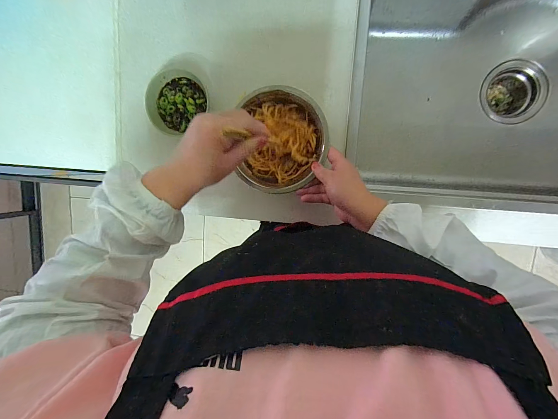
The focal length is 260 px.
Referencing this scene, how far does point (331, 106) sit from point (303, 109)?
0.063 metres

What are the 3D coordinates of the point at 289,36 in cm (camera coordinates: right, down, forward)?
(1.8, -30.8, 46.3)

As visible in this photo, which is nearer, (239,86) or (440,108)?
(239,86)

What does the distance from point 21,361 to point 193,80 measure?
1.411 ft

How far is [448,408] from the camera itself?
0.135m

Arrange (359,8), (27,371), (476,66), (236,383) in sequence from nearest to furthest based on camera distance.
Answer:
(236,383) → (27,371) → (359,8) → (476,66)

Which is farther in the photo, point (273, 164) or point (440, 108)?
point (440, 108)

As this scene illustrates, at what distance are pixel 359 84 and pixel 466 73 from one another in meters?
0.355

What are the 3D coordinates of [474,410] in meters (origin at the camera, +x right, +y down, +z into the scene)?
(0.100, 0.103, 0.133)

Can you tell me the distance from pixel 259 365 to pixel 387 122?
63.6cm

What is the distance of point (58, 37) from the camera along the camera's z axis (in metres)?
0.666

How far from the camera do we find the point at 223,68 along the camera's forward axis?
481mm

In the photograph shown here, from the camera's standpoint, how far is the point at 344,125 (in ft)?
1.536

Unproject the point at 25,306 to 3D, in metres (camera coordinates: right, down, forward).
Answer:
(-0.229, 0.088, 0.233)

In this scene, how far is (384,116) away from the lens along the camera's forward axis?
636 mm

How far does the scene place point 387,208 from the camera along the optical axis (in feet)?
1.119

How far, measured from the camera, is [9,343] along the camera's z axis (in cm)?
21.8

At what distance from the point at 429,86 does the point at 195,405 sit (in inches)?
29.48

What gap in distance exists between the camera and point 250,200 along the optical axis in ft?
1.826

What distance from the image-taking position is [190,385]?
0.484 ft

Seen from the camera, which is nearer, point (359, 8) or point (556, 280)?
point (359, 8)

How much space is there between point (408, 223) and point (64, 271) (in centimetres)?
36.6

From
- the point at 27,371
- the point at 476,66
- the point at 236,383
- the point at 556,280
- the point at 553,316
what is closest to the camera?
the point at 236,383
